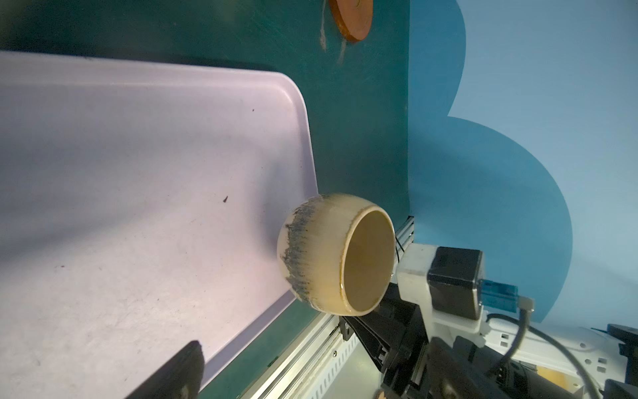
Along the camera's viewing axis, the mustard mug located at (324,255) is 15.8 cm out.
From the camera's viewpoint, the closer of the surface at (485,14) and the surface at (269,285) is the surface at (269,285).
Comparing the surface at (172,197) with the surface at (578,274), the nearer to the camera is the surface at (172,197).
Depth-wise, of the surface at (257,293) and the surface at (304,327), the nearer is the surface at (257,293).
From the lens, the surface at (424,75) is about 51.5 cm away.
